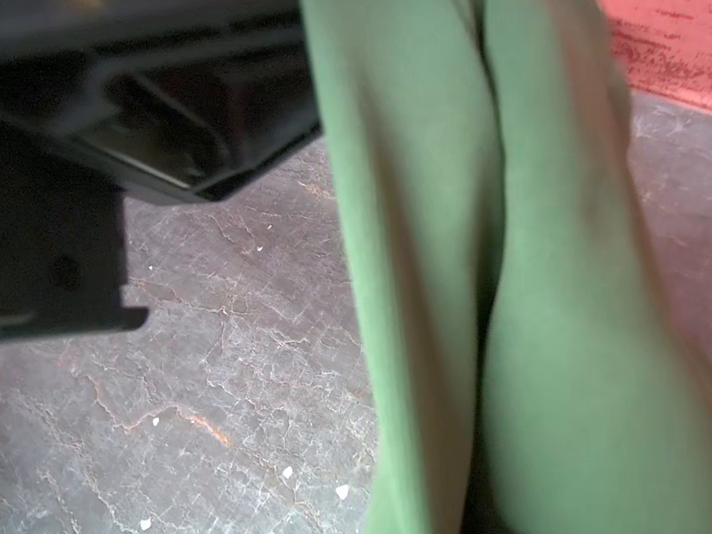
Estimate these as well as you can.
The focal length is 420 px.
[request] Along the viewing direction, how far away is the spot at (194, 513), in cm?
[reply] 34.1
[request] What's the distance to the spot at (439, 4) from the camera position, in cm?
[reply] 6.1
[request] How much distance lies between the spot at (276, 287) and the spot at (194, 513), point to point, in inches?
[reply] 7.7
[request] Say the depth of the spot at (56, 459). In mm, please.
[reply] 423
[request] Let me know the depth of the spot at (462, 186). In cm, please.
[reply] 6.0
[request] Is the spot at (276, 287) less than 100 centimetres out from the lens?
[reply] yes
